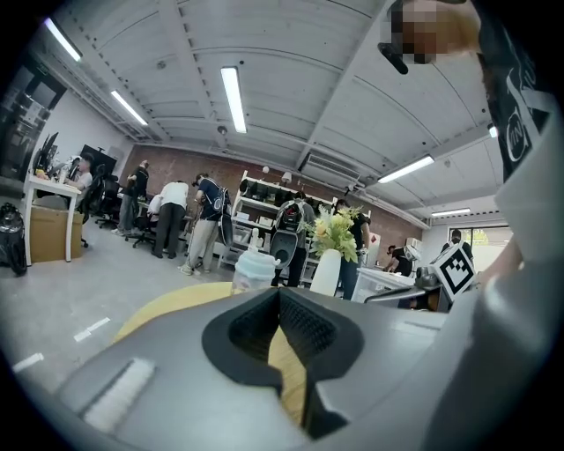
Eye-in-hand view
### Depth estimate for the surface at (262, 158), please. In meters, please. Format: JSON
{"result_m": 3.40}

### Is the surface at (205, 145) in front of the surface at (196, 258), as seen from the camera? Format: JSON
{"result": false}

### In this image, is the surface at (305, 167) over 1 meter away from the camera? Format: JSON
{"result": true}

